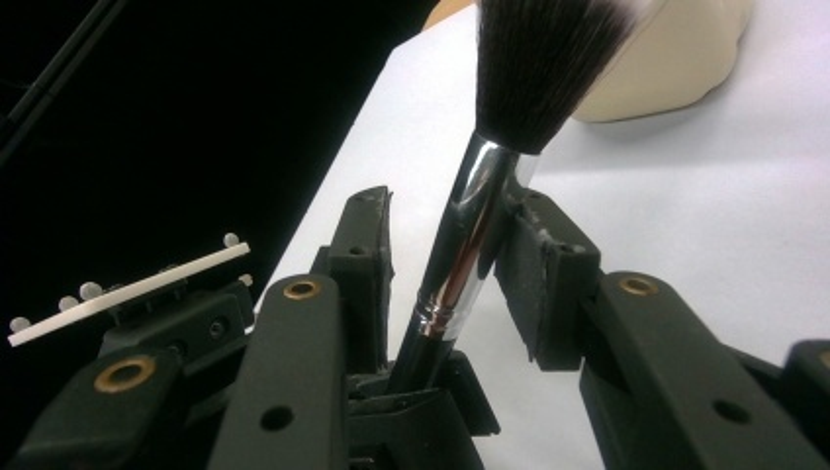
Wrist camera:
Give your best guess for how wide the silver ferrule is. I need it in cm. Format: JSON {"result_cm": 1.3}
